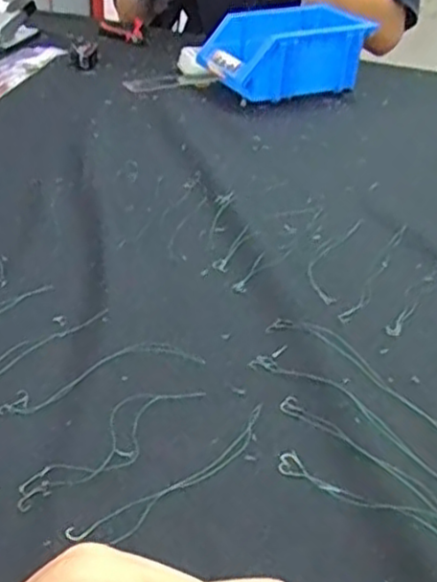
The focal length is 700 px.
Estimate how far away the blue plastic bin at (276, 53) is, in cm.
88.0
